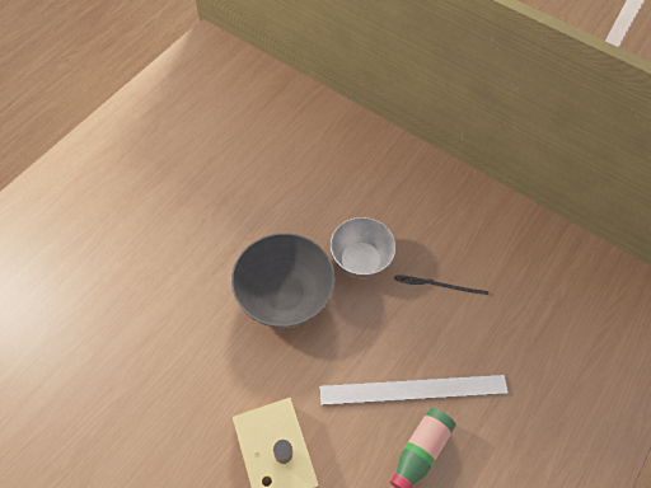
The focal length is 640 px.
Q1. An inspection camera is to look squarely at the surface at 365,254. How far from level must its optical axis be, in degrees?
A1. 90

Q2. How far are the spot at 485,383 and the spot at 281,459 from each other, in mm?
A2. 337

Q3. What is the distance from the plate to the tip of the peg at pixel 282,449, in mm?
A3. 33

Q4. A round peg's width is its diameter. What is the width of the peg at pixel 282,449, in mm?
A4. 26

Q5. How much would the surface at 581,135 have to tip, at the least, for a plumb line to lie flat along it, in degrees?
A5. 0

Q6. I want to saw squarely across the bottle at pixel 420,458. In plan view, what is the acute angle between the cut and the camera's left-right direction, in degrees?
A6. 33

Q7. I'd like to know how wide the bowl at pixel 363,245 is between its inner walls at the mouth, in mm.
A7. 104

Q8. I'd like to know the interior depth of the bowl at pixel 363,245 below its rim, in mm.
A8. 49

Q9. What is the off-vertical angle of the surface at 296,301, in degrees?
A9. 87

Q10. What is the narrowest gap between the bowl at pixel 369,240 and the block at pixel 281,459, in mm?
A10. 219

